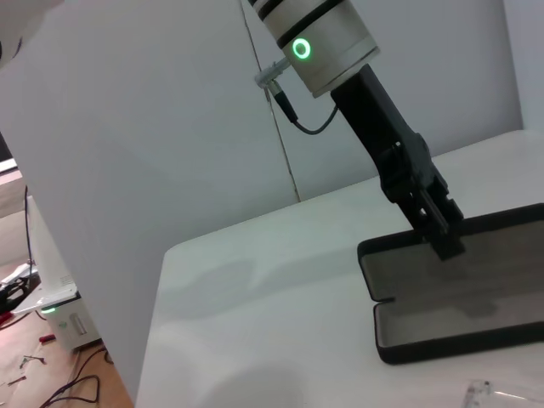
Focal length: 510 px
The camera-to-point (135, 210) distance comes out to eighty-three centimetres.
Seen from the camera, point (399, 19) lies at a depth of seventy-seven centimetres.
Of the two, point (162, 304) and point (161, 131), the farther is point (161, 131).
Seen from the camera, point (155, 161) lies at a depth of eighty-one centimetres.
